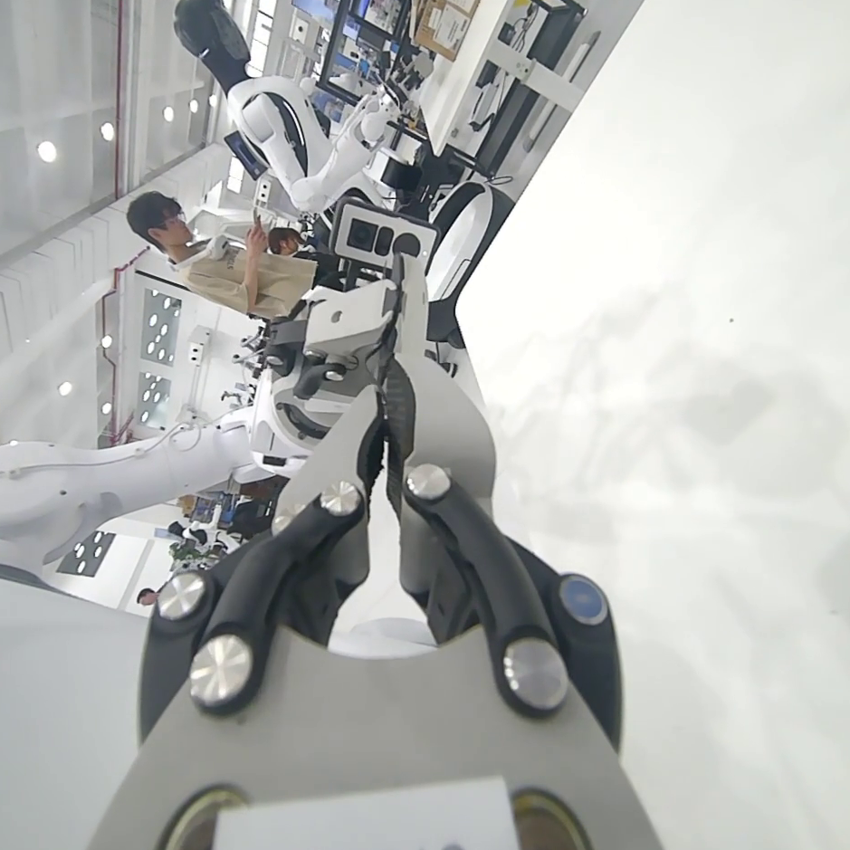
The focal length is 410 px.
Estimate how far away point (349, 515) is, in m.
0.083
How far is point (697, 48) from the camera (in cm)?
30.8
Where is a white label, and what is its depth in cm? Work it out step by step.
Pixel: (448, 836)
Edges: (214, 834), (515, 834)
Apparent size = 515 - 214 = 301 px
Real size ≈ 3.2 cm
Depth = focal length * real size / apparent size = 410 * 3.2 / 301 = 4.4 cm
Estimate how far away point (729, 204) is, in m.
0.248
